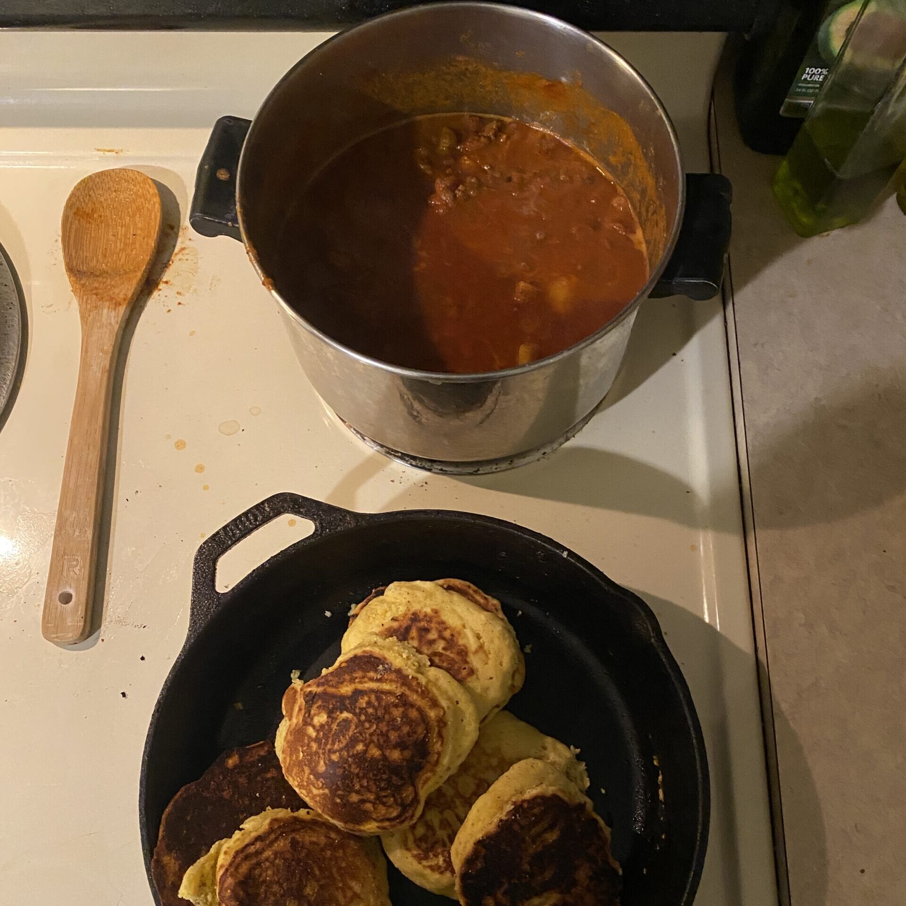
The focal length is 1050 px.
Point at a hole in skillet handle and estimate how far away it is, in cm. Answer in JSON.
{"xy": [243, 531], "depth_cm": 60.3}
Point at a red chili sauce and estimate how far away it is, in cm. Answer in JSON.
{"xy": [460, 244], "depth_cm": 65.8}
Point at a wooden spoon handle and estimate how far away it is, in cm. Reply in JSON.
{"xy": [81, 489], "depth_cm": 66.2}
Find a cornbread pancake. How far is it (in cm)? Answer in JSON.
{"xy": [374, 735], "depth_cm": 56.7}
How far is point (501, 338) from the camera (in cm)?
63.1
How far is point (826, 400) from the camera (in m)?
0.686
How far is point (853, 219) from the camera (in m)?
0.716
